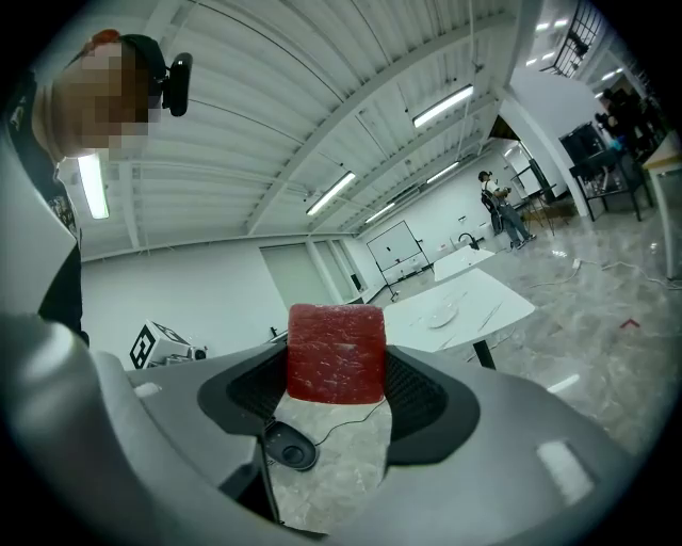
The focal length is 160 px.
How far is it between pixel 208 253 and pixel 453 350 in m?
3.34

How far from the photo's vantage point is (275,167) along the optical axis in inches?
79.41

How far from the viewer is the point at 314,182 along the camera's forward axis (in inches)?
110.65

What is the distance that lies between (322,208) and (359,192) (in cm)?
100.2

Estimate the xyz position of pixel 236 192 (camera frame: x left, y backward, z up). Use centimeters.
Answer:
(151.6, -201.6, 111.0)

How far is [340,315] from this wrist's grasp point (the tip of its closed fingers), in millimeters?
27

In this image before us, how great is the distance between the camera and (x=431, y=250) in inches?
201.27

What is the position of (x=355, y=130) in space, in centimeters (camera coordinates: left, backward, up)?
(-24.7, -198.1, 205.6)

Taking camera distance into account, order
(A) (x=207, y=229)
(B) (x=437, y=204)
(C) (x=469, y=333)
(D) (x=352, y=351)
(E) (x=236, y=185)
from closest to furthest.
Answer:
(D) (x=352, y=351) → (C) (x=469, y=333) → (E) (x=236, y=185) → (A) (x=207, y=229) → (B) (x=437, y=204)

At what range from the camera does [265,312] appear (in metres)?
2.73

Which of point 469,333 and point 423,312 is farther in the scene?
point 423,312

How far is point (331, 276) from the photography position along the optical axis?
184.16 inches

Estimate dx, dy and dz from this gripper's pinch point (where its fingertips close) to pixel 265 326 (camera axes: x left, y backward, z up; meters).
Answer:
(1.283, -2.506, -0.992)

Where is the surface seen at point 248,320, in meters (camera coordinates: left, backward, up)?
(1.515, -2.437, -0.888)

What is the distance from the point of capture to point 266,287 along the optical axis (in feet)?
9.78

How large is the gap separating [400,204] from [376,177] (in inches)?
79.02

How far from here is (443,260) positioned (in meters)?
2.69

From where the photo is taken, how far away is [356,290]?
490.6 centimetres

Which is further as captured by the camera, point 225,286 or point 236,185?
point 225,286

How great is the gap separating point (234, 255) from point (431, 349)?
3275 mm

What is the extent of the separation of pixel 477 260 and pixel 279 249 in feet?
12.77

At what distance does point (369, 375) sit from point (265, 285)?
3.25 metres

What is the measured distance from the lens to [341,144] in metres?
2.16

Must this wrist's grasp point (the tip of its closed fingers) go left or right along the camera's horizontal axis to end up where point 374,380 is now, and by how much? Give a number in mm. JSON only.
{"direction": "right", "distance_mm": 28}

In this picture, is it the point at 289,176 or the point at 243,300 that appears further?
the point at 243,300

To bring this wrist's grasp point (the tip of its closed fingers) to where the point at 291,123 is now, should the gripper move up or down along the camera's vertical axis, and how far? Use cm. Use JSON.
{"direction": "up", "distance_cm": 173.6}

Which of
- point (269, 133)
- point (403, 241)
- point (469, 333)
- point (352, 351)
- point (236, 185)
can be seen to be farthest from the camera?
point (403, 241)
